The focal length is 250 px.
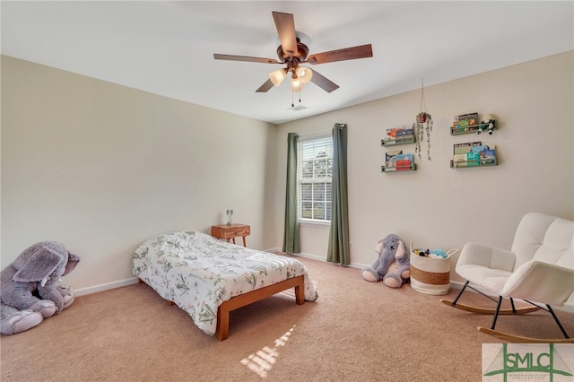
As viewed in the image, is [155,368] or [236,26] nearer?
[155,368]

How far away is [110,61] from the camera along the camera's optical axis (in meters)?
2.55

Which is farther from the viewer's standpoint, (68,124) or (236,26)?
(68,124)

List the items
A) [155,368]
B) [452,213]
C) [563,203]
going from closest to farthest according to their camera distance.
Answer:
[155,368] < [563,203] < [452,213]

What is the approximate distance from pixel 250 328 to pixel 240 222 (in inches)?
93.0

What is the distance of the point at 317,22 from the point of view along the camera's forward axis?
200cm

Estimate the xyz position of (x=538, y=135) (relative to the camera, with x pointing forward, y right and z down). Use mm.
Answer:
(2551, 2546, -558)

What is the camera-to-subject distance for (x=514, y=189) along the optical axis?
266 centimetres

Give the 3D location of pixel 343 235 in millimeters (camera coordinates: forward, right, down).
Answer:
(3875, 862, 682)

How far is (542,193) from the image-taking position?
2.53 meters

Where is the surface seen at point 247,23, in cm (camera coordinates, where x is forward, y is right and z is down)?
(200, -32, -133)

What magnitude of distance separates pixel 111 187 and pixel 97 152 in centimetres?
43

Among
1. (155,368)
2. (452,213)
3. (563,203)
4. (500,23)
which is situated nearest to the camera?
(155,368)

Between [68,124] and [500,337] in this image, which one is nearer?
[500,337]

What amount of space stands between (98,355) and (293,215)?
3229mm

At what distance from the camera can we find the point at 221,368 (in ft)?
5.42

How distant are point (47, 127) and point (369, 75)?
3520 millimetres

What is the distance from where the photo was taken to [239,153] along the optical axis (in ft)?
14.3

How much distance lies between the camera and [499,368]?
1632mm

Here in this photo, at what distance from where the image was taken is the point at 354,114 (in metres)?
3.90

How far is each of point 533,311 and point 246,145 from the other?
13.7ft

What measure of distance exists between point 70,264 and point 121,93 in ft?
6.70

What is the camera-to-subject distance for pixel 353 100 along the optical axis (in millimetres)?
3699
